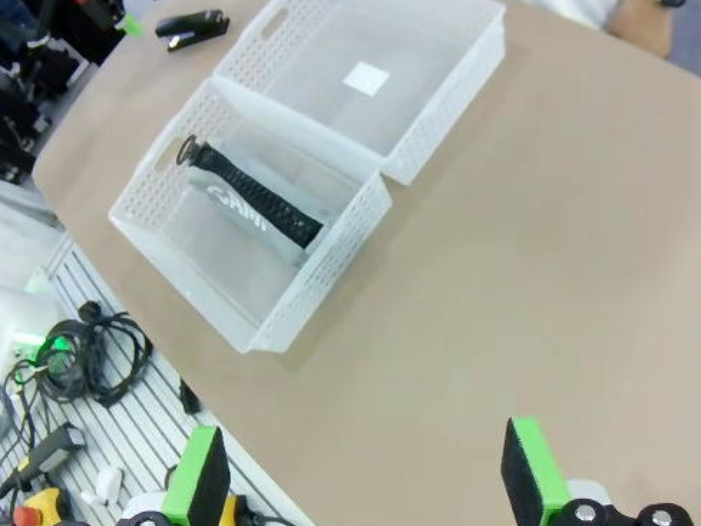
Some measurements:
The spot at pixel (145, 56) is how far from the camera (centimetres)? about 82.0 centimetres
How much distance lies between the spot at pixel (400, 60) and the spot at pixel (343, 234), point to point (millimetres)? about 252 millimetres
